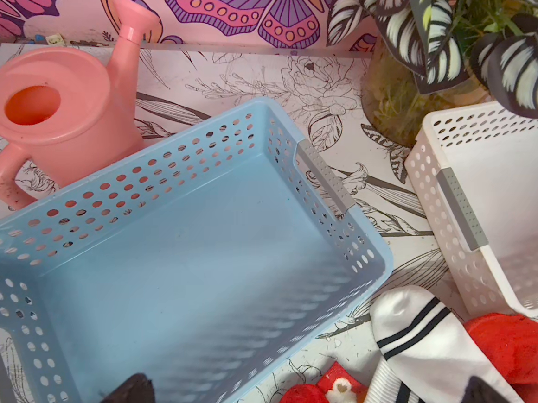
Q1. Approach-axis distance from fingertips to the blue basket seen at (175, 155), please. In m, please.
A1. Around 0.238 m forward.

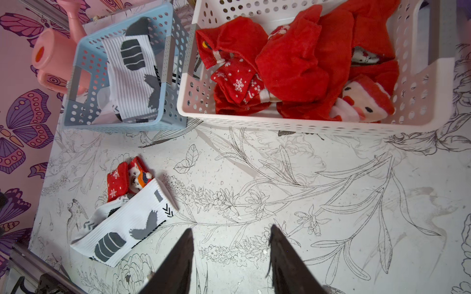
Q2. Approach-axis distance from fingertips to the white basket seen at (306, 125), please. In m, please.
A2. Around 0.114 m forward.

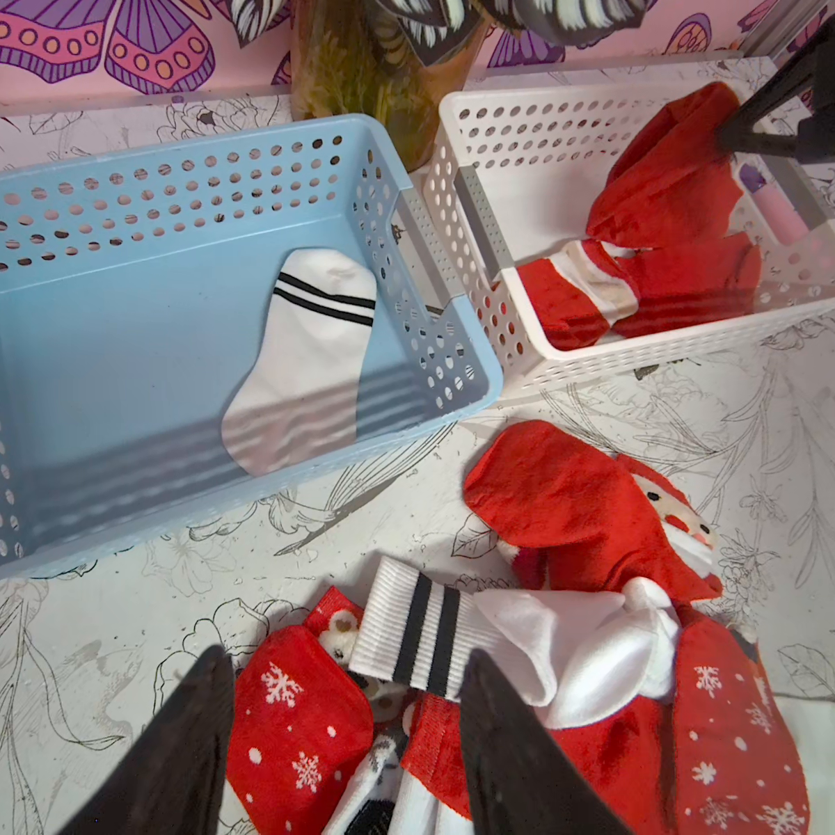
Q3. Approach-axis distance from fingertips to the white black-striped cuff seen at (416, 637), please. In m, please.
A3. Around 0.117 m forward.

